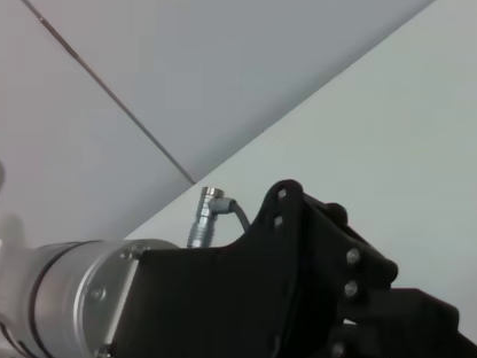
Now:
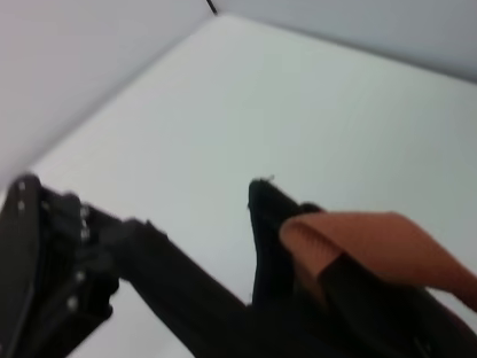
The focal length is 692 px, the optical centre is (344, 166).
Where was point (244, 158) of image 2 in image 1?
out of view
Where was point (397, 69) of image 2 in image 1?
out of view
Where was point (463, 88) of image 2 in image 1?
out of view
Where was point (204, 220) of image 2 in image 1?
[462, 193]
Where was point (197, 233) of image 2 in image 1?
[453, 207]
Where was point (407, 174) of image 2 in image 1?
out of view
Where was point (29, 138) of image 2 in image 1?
[290, 79]
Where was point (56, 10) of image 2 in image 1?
out of view
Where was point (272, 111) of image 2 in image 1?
out of view
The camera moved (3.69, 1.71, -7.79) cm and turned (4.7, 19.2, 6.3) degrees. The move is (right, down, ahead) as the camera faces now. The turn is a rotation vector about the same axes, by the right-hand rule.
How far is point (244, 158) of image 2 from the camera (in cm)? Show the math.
Same point in image 1: out of view, so can't triangulate
Depth ≈ 63.8 cm
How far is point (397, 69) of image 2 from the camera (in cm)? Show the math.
Same point in image 1: out of view, so can't triangulate
Depth ≈ 65.9 cm
